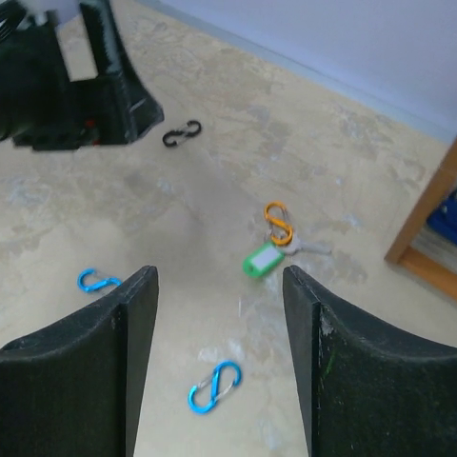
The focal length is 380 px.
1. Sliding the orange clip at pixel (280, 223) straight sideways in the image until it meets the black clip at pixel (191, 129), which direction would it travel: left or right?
left
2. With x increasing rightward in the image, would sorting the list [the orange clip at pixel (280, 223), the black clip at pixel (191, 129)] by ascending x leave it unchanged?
no
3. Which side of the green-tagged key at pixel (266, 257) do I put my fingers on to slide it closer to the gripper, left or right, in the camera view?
right
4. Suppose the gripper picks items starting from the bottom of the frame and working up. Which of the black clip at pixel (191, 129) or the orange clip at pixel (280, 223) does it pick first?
the orange clip
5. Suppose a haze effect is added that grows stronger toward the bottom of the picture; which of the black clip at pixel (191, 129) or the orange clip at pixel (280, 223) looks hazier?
the orange clip
